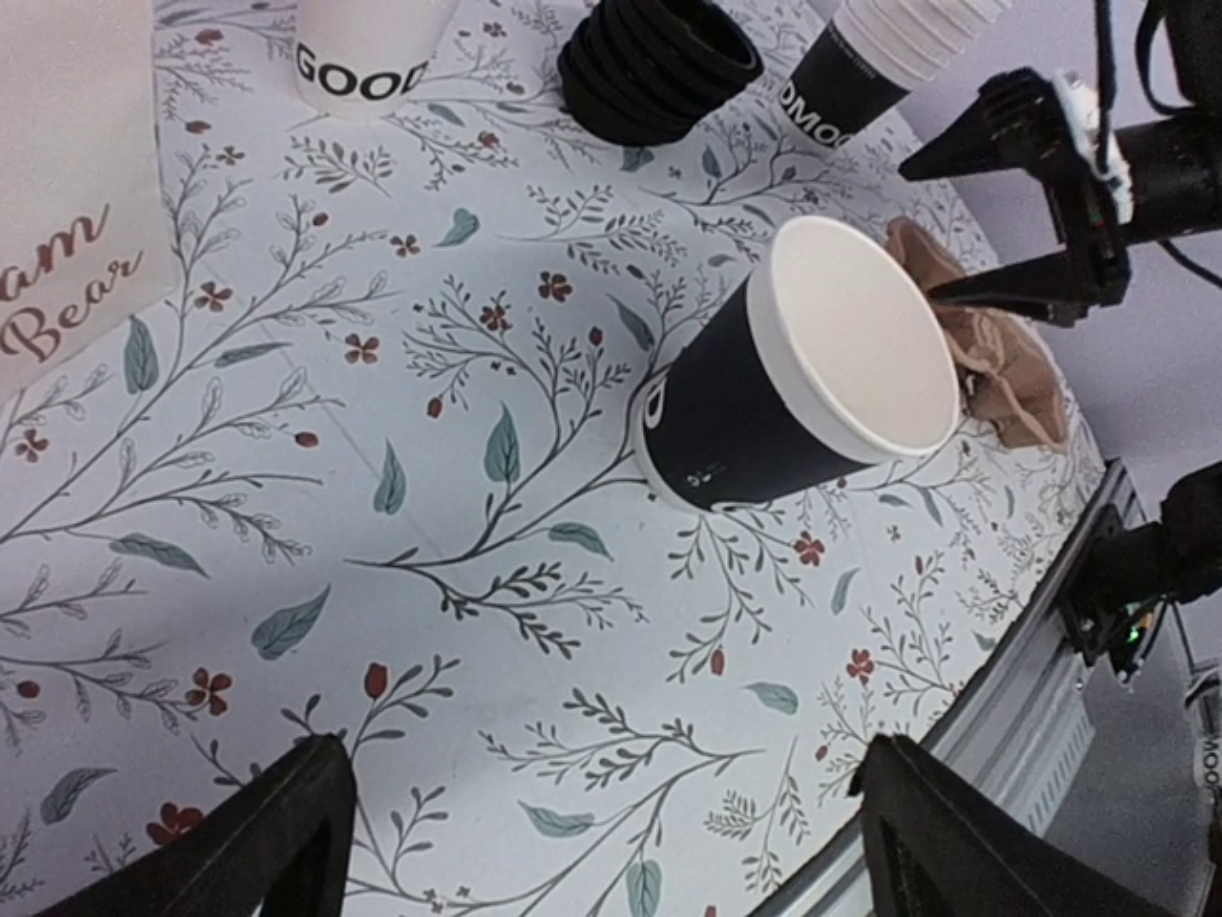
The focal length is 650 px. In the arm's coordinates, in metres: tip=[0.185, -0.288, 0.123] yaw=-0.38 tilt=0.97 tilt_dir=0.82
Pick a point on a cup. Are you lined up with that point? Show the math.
Cup: pixel (816, 381)
Going straight down, the gripper lands at: (435, 748)
Offset right in the image ≈ 0.069 m
Offset up in the image ≈ 0.095 m
Image right, in the arm's axes = (cos(yaw), sin(yaw)) = (cos(-0.38), sin(-0.38)) = (0.929, -0.371)
Image up, in the arm's axes = (-sin(yaw), cos(yaw)) = (0.371, 0.929)
Move = offset right × image right + offset up × image up = 0.069 × (0.929, -0.371) + 0.095 × (0.371, 0.929) = (0.099, 0.063) m
Target = tip + move = (0.185, -0.288) + (0.099, 0.063) = (0.284, -0.225) m
Distance to move = √(0.099² + 0.063²) = 0.117 m
Lined up (within 0.02 m)? 0.117 ≥ 0.02, so no
